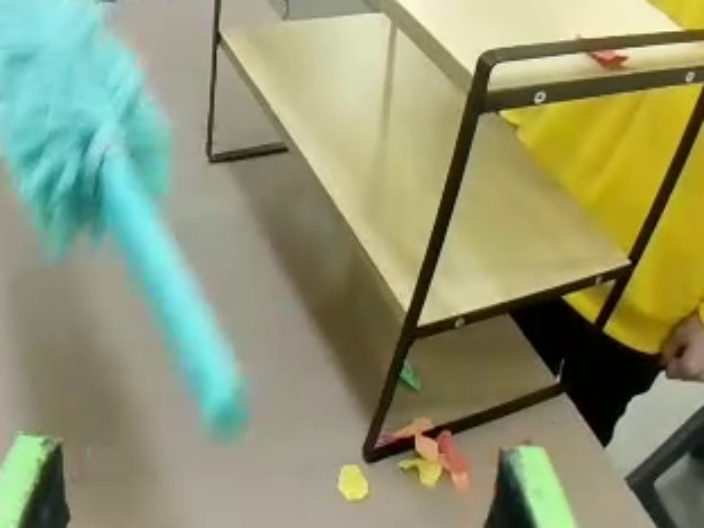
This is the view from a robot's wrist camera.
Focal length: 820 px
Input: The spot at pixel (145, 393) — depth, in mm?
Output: 644
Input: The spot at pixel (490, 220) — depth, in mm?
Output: 555
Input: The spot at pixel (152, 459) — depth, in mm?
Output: 600
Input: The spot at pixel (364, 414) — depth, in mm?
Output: 635
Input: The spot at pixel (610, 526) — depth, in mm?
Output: 567
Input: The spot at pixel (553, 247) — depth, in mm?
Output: 536
